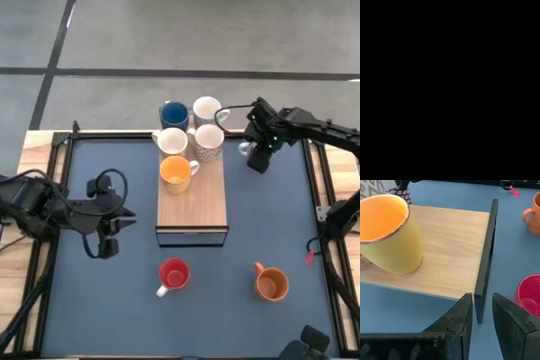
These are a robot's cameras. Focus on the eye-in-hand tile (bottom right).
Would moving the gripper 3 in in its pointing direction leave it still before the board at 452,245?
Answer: Yes
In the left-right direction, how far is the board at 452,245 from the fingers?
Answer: Left 4.0 cm
